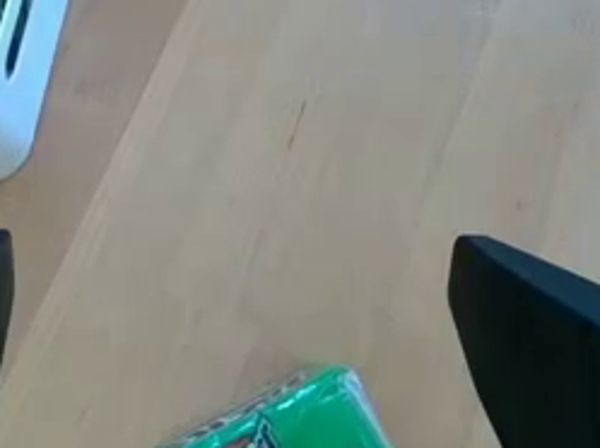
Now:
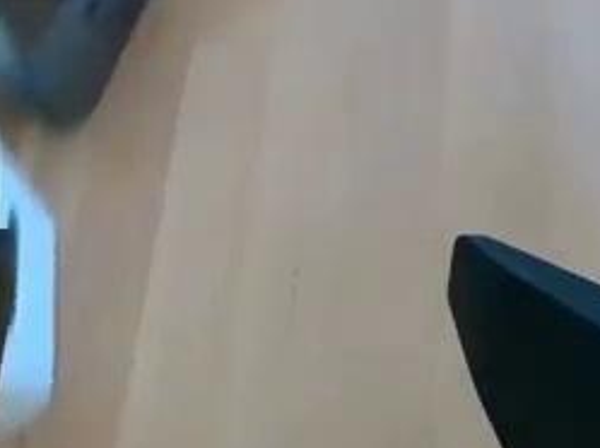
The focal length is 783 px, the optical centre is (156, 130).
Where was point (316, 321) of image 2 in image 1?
[313, 157]
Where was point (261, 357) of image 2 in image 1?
[248, 176]
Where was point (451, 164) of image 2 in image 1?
[494, 43]
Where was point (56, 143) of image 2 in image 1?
out of view
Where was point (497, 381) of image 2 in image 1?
on the gripper
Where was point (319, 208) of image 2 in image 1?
[347, 49]
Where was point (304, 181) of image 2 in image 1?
[340, 19]
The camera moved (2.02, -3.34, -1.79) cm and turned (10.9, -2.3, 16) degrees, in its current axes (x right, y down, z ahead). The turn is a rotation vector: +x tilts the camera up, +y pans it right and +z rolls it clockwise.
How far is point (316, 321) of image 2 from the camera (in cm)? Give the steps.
Same point in image 1: (313, 157)
Lens distortion: small
With the camera's turn undone = (313, 157) rotated by (-10.9, 2.3, -16) degrees = (372, 257)
Parallax in y = 257 − 321 = -64 px
Pixels from centre = 257 − 130 = 127 px
Depth = (focal length × move down − pixels from centre × move ahead) / parallax = (783 × (-3.34) − 127 × (-1.79)) / (-64) = (-2615.22 − (-227.33)) / (-64) = -2387.89 / (-64) = 37.3 cm
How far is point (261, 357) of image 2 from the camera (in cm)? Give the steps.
Same point in image 1: (248, 176)
Lens distortion: small
With the camera's turn undone = (248, 176) rotated by (-10.9, 2.3, -16) degrees = (313, 295)
Parallax in y = 295 − 357 = -62 px
Pixels from centre = 295 − 130 = 165 px
Depth = (focal length × move down − pixels from centre × move ahead) / parallax = (783 × (-3.34) − 165 × (-1.79)) / (-62) = (-2615.22 − (-295.35)) / (-62) = -2319.87 / (-62) = 37.4 cm
